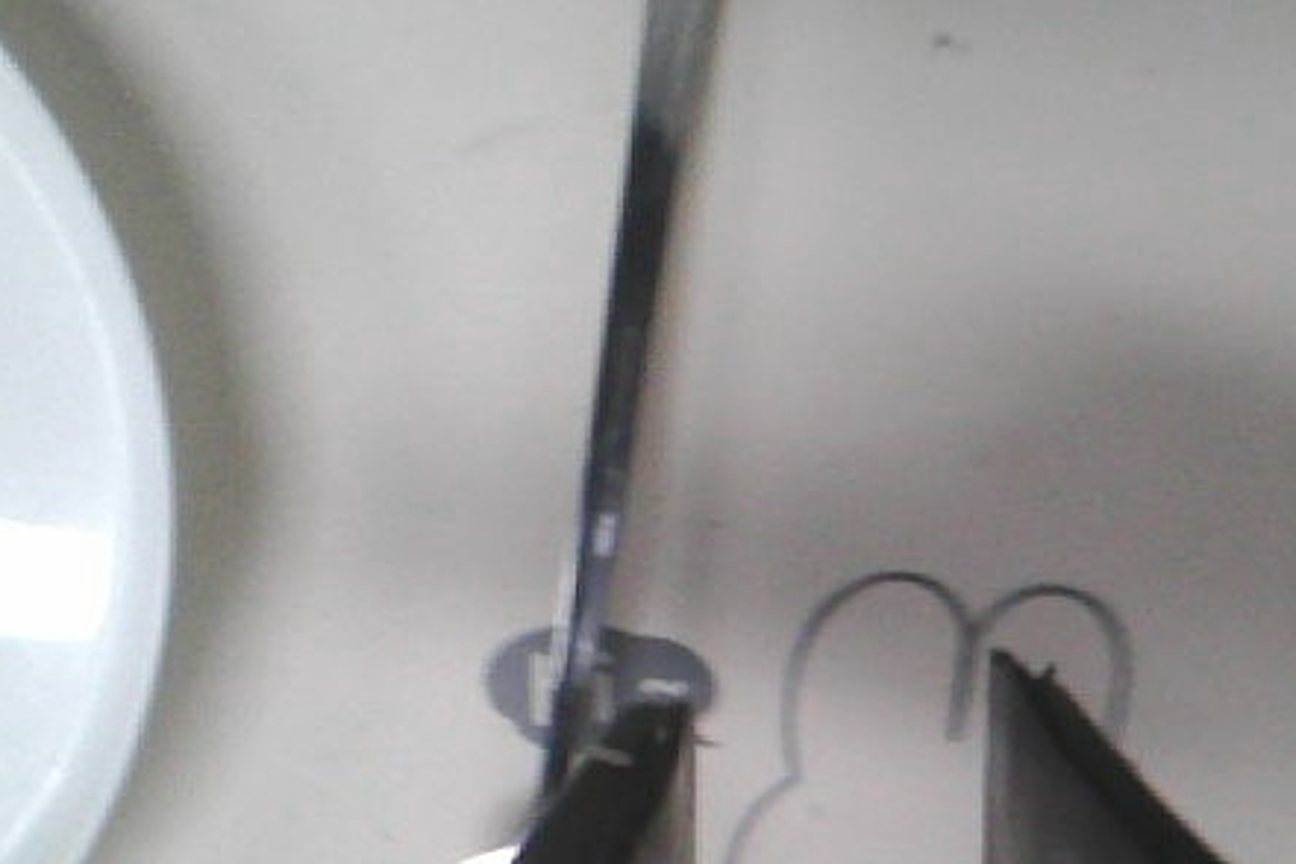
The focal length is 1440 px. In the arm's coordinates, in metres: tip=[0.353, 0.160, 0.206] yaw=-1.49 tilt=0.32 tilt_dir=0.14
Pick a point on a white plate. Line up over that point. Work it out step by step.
White plate: pixel (30, 489)
Spot straight below the gripper: (867, 611)
Offset right in the image ≈ -0.111 m
Offset up in the image ≈ 0.021 m
Image right, in the arm's axes = (cos(yaw), sin(yaw)) = (cos(-1.49), sin(-1.49)) = (0.081, -0.997)
Image up, in the arm's axes = (-sin(yaw), cos(yaw)) = (0.997, 0.081)
Move = offset right × image right + offset up × image up = -0.111 × (0.081, -0.997) + 0.021 × (0.997, 0.081) = (0.012, 0.112) m
Goal = tip + move = (0.353, 0.160) + (0.012, 0.112) = (0.365, 0.272) m
Distance to move = √(0.012² + 0.112²) = 0.113 m
Lined up already (within 0.02 m)? 0.113 ≥ 0.02, so no
